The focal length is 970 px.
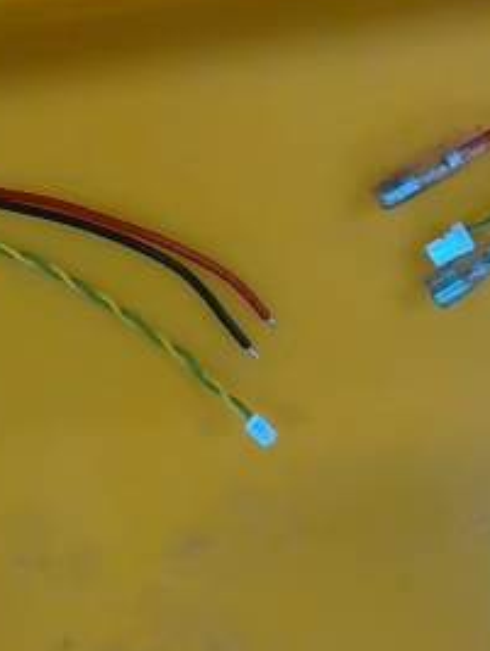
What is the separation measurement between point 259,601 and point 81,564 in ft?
0.14

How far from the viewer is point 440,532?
21.7 centimetres

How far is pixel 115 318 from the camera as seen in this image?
19.0 cm

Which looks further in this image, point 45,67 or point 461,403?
point 461,403

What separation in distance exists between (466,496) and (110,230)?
9.7cm

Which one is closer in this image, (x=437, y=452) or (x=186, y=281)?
(x=186, y=281)

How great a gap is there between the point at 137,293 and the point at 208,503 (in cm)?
4.9

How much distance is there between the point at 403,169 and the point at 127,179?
52 millimetres

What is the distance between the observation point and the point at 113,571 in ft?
0.68

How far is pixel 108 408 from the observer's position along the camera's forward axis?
0.20m

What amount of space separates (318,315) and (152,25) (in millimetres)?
64

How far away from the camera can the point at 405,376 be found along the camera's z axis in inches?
8.00

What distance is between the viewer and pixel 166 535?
20.7cm

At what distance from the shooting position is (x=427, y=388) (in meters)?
0.20

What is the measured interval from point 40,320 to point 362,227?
2.56 inches

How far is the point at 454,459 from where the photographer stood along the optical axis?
211 millimetres

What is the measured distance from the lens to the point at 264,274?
191 millimetres

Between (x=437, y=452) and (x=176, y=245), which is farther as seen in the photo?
(x=437, y=452)

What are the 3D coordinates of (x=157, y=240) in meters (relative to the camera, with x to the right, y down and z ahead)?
(-0.017, -0.016, 0.185)

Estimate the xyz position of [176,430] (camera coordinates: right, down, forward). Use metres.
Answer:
(-0.014, 0.022, 0.199)

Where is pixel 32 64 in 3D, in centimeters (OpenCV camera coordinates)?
(-3.8, -4.7, 17.2)
